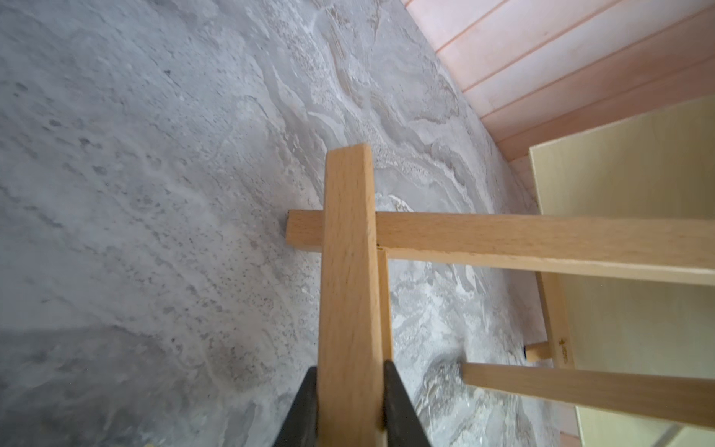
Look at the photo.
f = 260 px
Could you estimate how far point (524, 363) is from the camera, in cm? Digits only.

36.9

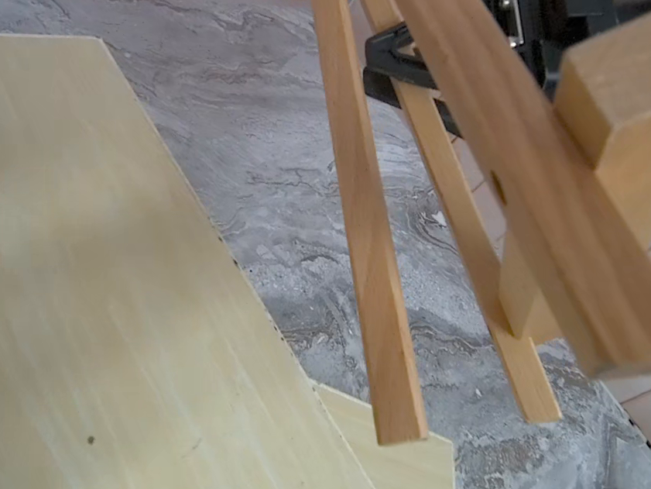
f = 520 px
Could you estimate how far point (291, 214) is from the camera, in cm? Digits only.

43.4

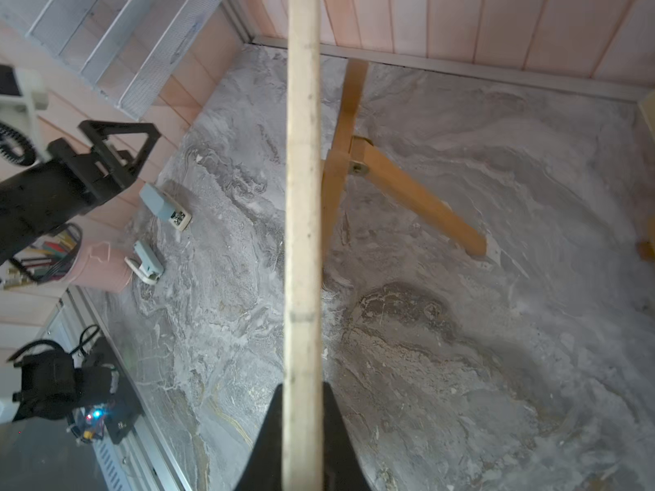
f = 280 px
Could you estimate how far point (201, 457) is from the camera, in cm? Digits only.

39.8

